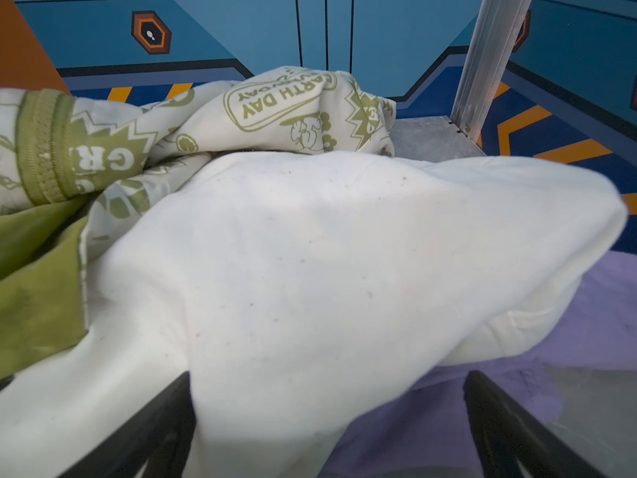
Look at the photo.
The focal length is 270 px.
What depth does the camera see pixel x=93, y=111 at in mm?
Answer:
130
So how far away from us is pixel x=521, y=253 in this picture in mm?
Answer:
81
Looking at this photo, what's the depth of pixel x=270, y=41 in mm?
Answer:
365
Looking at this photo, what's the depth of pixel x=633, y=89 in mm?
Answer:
223
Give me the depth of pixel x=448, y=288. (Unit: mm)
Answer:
83
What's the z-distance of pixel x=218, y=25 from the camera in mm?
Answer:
348
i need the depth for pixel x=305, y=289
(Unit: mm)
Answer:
90
